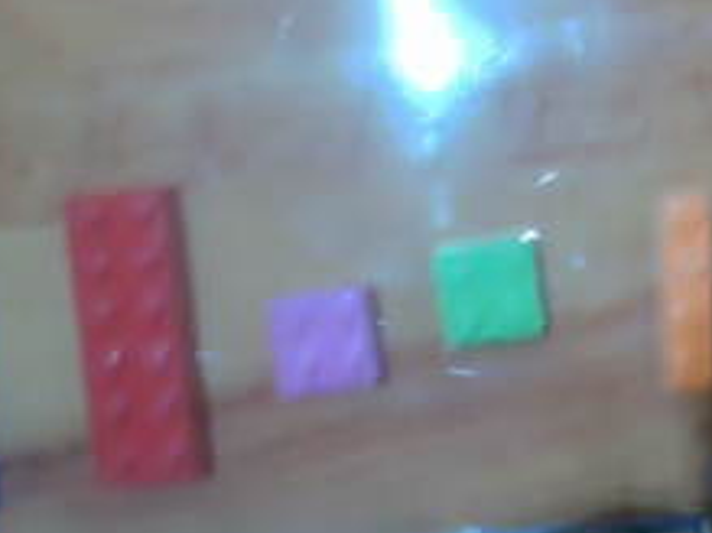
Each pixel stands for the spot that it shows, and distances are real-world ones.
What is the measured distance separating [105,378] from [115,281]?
0.016m

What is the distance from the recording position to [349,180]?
0.248 meters

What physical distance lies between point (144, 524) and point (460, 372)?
0.059 m

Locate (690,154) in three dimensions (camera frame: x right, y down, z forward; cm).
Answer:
(5.5, -1.8, 23.8)

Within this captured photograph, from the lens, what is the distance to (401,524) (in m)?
0.249

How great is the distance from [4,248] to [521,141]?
0.290ft

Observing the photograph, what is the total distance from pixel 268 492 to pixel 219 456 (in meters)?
0.010

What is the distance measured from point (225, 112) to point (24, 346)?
0.052 meters

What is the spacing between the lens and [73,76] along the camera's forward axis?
25.4cm

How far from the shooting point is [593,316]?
0.242 meters

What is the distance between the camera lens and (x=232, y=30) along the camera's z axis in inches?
9.82

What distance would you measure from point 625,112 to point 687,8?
20 mm

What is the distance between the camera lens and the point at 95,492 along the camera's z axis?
25.7 cm

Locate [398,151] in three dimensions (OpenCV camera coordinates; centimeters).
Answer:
(0.7, -1.9, 24.6)

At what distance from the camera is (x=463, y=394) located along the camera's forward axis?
0.246 meters

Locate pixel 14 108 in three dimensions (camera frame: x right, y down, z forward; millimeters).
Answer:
(-57, -27, 256)

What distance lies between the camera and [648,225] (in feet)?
0.786

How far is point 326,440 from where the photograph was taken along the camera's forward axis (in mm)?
250
